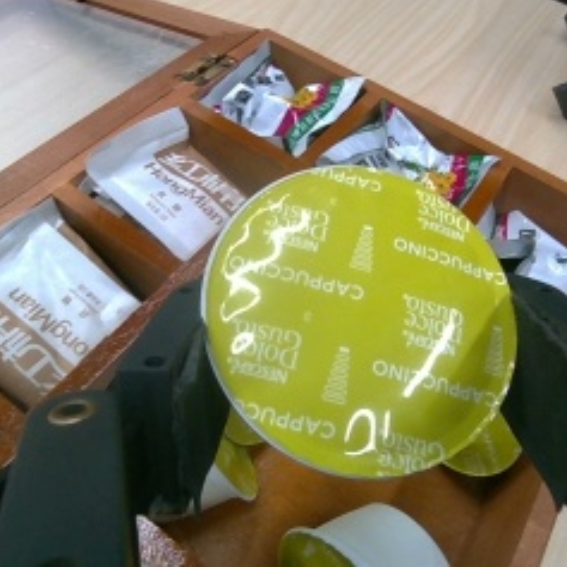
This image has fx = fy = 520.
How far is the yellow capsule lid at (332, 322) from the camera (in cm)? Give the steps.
Physical span ≈ 5.4 cm
Edges: (206, 322), (513, 322)
Span in the image = 513 - 206 = 307 px
Depth = focal length × physical span / span in the image = 520 × 5.4 / 307 = 9.1 cm
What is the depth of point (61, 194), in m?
0.18
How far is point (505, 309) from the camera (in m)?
0.09
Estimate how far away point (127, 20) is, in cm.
27.1
